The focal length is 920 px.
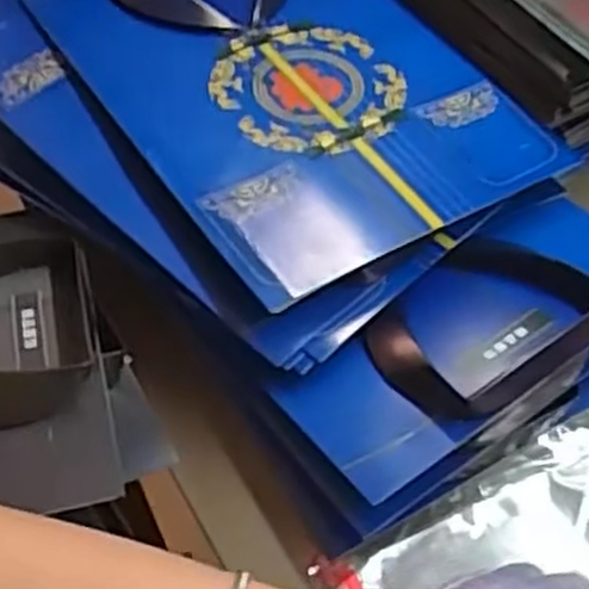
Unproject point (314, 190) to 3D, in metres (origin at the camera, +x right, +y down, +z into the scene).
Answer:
(0.015, -0.074, 0.659)

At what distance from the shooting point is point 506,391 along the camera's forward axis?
1.867 feet

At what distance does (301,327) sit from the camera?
0.62 meters

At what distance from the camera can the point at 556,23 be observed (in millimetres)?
680

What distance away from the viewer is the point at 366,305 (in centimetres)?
63.6

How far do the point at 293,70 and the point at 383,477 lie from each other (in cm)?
35.3

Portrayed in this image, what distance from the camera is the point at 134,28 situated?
0.76 metres

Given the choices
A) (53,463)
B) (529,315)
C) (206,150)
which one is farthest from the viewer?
(206,150)

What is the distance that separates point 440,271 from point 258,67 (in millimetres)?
226

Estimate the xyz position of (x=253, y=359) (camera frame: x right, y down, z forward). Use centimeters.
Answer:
(-2.7, 4.5, 63.2)

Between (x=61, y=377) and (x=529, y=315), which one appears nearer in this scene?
(x=61, y=377)

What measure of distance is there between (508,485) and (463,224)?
19.1 centimetres

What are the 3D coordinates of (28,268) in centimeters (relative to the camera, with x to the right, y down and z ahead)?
(-18.4, -1.7, 66.0)

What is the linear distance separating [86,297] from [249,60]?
0.795ft

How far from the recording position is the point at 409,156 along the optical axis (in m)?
0.69

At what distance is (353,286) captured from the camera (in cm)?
63.3

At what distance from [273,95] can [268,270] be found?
176mm

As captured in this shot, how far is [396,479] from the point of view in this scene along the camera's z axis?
549 mm

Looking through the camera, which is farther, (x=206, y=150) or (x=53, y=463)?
(x=206, y=150)

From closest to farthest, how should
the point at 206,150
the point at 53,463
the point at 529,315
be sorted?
the point at 53,463
the point at 529,315
the point at 206,150

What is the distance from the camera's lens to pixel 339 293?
2.072 ft

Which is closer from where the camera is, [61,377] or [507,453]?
[61,377]

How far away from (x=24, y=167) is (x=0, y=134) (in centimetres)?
3.4
